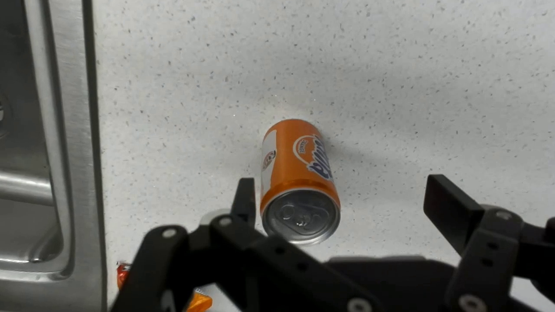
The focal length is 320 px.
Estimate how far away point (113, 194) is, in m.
0.330
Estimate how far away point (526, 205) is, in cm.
35.3
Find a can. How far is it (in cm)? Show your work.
Position in the image: (299, 198)
Opposite edges: (261, 182), (333, 182)
Size in pixels = 333 − 261 = 72 px
True size ≈ 5.1 cm
Depth = focal length × true size / size in pixels = 320 × 5.1 / 72 = 22.7 cm
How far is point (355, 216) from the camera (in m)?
0.356
